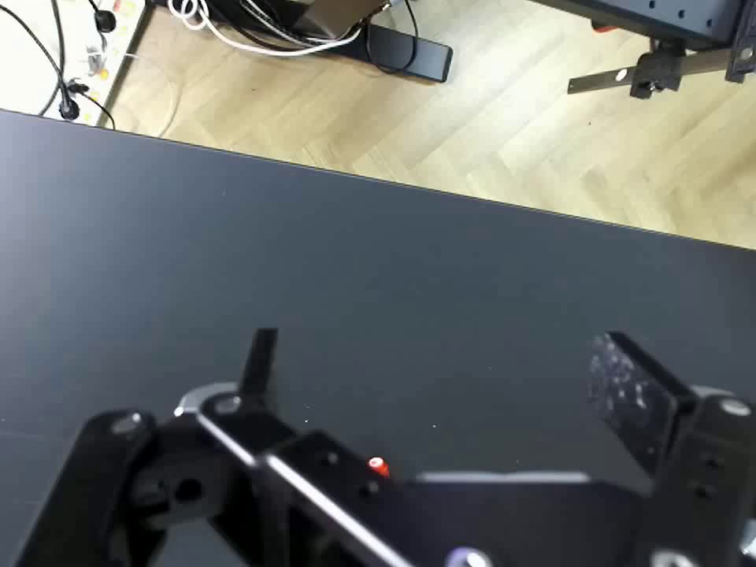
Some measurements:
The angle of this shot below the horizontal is 68°.
